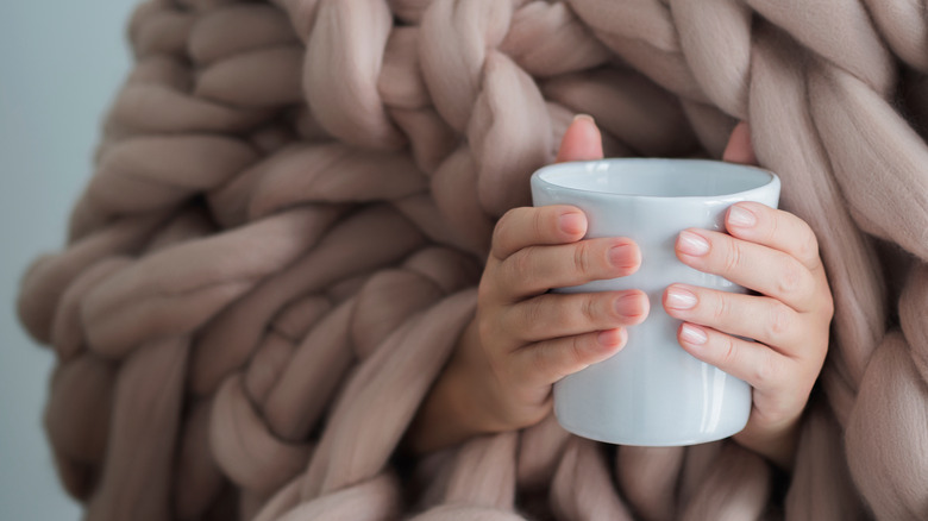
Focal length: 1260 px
Give me the depth of the white ceramic mug. About 45.7 cm.
From the camera's point of view, is the spot at (835, 136) or the spot at (558, 18) farther away? The spot at (558, 18).
What's the distance between the white ceramic mug at (653, 349) and the spot at (856, 51)? About 13.7 cm.
Compute the depth of the spot at (842, 286) in camera coordinates. About 48.2 cm.
How far do you reckon the spot at (558, 18) is from the spot at (842, 286)? About 17.1 cm.
How far off is the spot at (856, 51) from whoever took this picture? About 47.4 cm.
